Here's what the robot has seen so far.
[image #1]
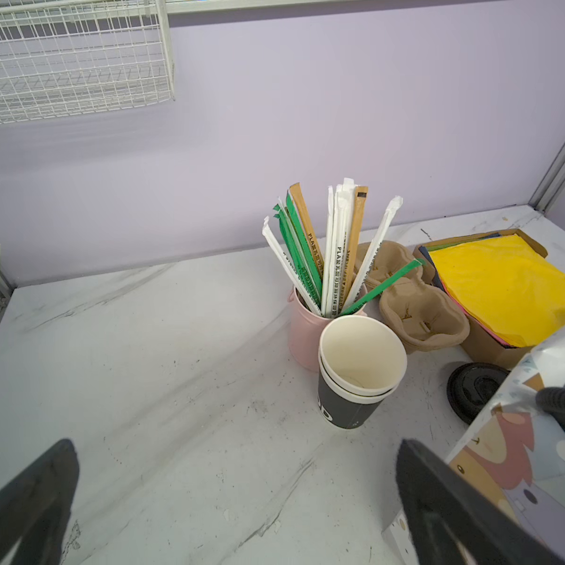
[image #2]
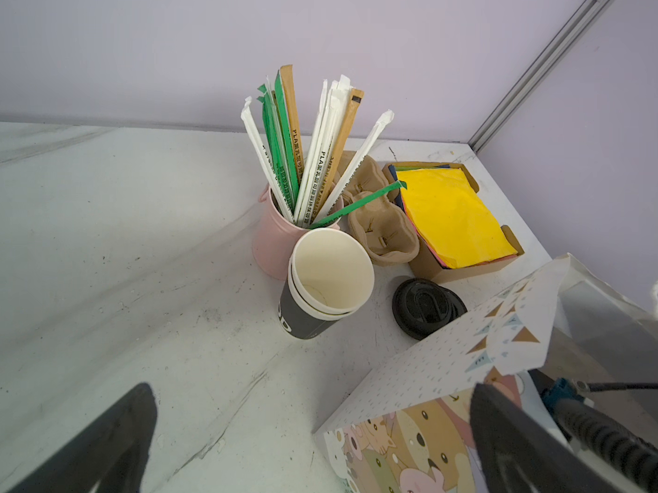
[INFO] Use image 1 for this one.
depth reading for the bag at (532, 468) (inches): 6.0
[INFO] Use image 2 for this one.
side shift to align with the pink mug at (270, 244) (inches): left: 2.3
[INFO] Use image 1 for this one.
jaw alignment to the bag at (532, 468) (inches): right: 5.5 / down: 2.2
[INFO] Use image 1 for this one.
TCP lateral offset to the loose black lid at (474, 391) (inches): right: 11.7
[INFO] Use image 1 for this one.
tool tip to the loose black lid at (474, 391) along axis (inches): 9.3
